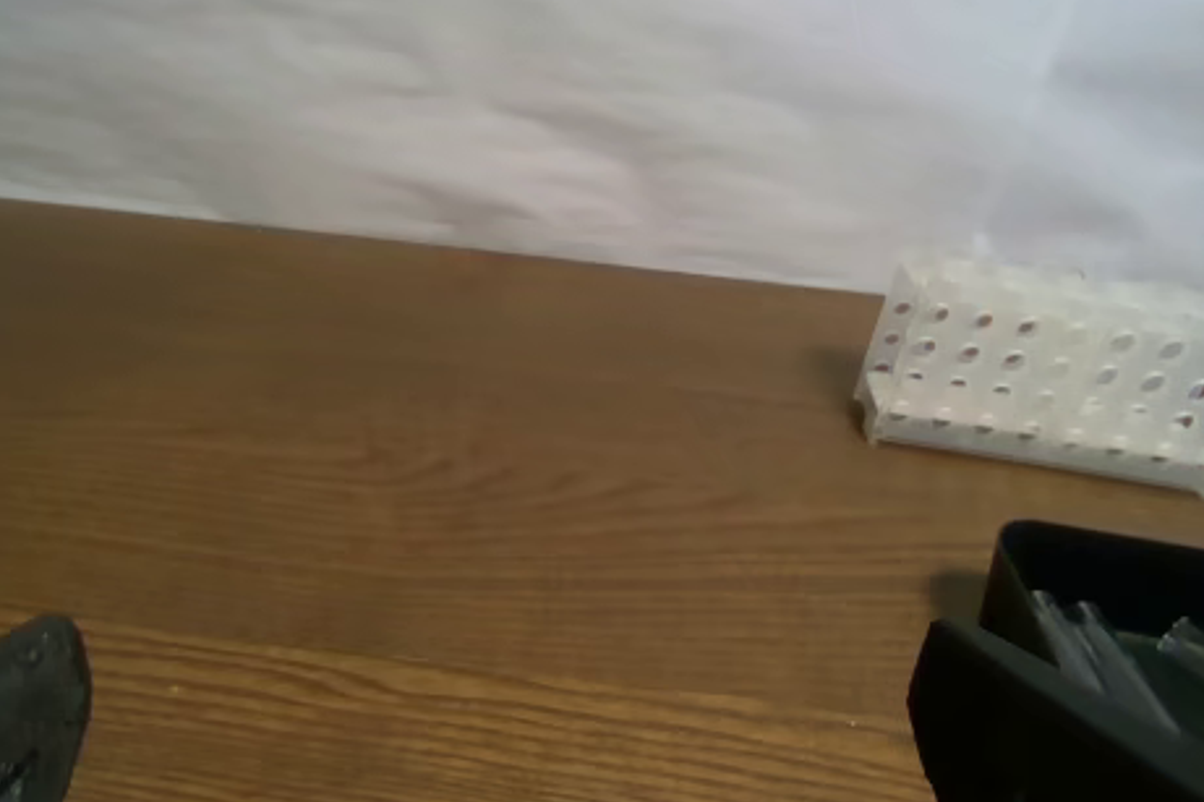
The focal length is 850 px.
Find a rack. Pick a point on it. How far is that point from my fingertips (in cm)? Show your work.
Where the fingertips would meet: pixel (495, 671), depth ≈ 9.6 cm
Rack: pixel (1072, 369), depth ≈ 43.7 cm
Ahead = object depth − fingertip depth = 43.7 − 9.6 = 34.1 cm
Right of the fingertips ≈ 30.1 cm
Down from the fingertips ≈ -3.0 cm
Straight-line distance = √(ahead² + right² + down²) = √(34.1² + 30.1² + (-3.0)²) = 45.6 cm
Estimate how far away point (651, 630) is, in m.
0.332
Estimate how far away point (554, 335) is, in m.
0.538
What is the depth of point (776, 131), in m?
0.579
